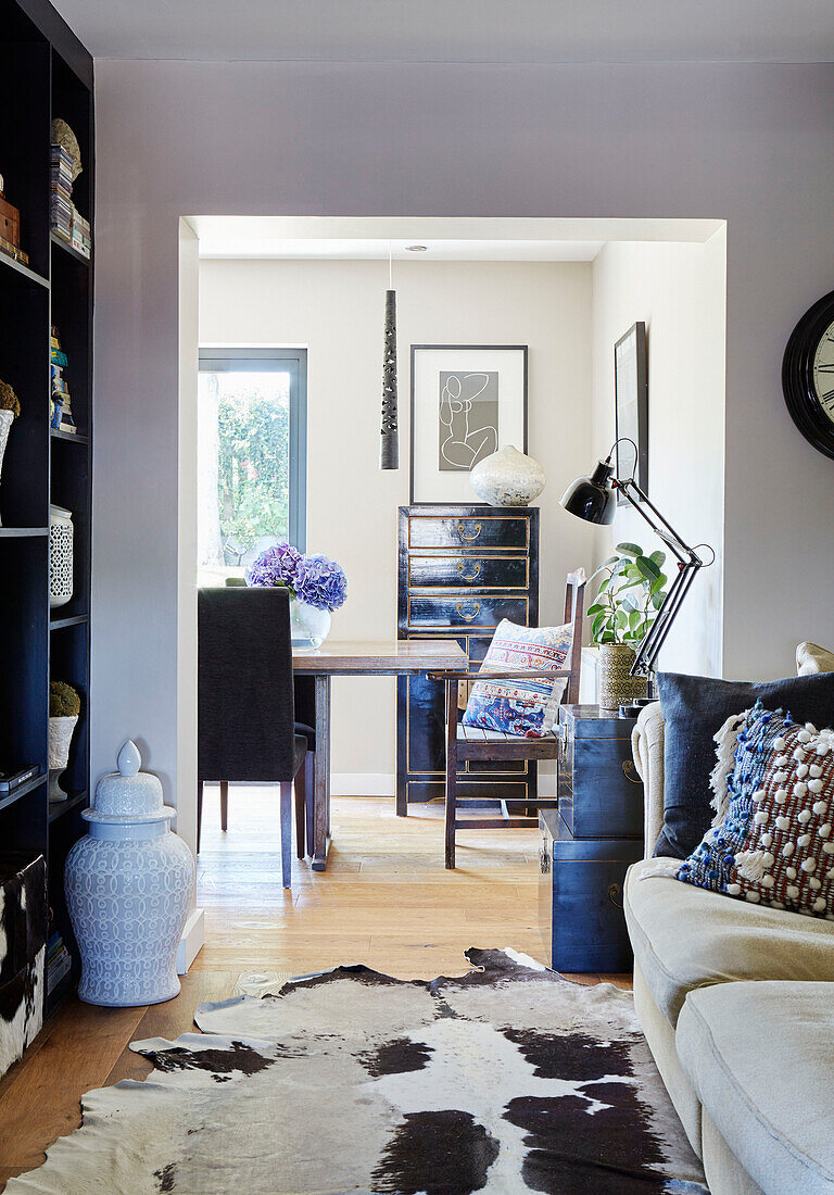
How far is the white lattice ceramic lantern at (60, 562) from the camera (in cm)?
262.9
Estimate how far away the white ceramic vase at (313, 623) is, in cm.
388.5
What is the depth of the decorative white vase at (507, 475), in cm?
467.6
